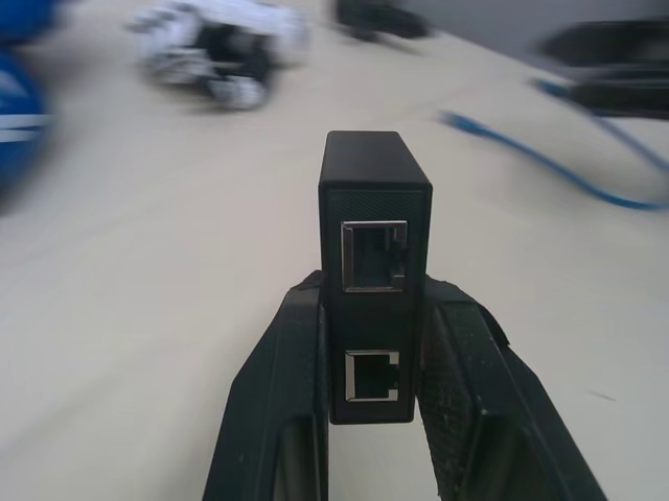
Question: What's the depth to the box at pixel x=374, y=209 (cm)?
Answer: Somewhere near 7.6cm.

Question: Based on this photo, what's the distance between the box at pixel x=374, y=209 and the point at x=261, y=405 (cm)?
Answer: Close to 3.9cm.

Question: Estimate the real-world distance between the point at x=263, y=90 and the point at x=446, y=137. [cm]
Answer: My estimate is 15.8cm.

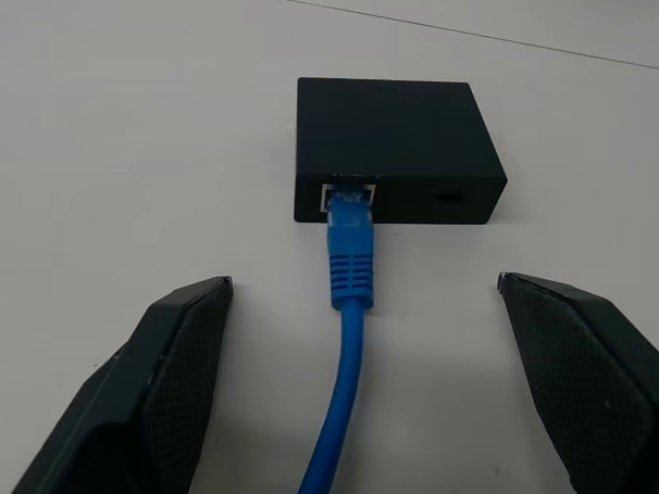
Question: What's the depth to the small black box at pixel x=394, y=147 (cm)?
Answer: Somewhere near 11.0cm.

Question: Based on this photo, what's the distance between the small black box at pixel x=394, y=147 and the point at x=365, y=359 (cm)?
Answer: Close to 5.4cm.

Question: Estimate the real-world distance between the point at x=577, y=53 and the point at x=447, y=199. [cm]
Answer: My estimate is 13.5cm.

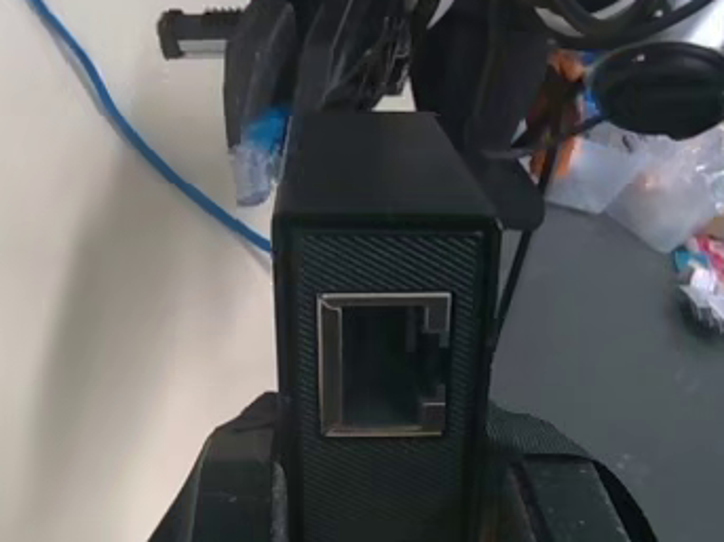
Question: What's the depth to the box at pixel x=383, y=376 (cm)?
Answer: Somewhere near 8.0cm.

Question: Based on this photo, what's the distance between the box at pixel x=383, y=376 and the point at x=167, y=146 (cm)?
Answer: Close to 33.0cm.

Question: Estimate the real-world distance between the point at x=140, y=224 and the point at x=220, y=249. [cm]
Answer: My estimate is 3.4cm.

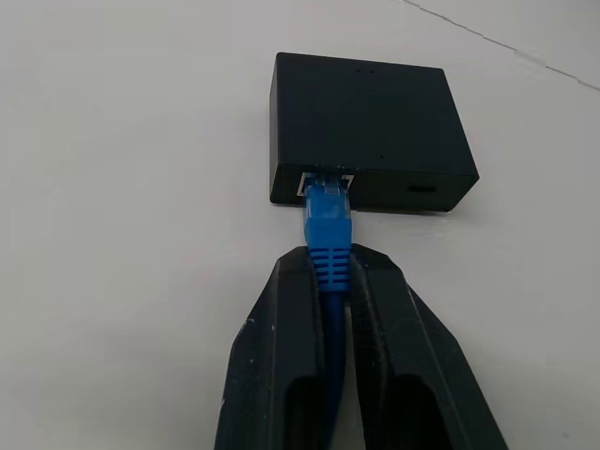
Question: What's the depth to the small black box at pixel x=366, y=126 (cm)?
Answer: Somewhere near 10.4cm.

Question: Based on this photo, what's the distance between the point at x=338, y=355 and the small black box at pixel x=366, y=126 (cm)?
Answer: Close to 5.9cm.

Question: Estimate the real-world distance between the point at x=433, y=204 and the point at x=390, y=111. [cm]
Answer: My estimate is 2.9cm.

